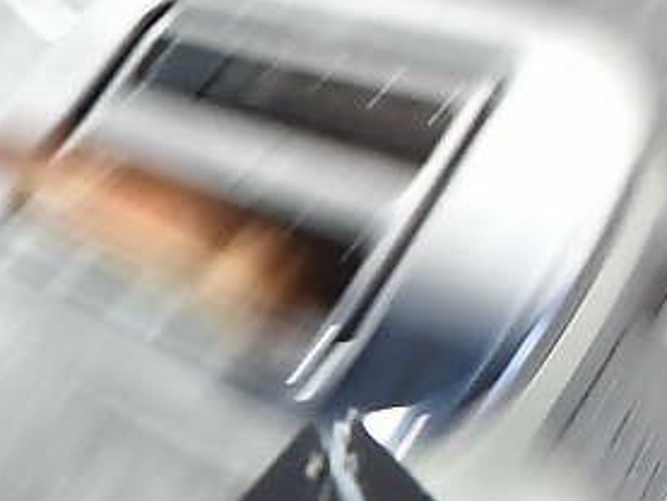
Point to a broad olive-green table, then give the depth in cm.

I can't see the broad olive-green table here.

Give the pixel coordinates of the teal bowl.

I can't tell, because I don't see any teal bowl.

Where in the image do you see the toaster, and how far from the camera (in cm)?

[557, 177], 28.4 centimetres

Depth estimate for the spot at [150, 475], please.

around 51.9 centimetres

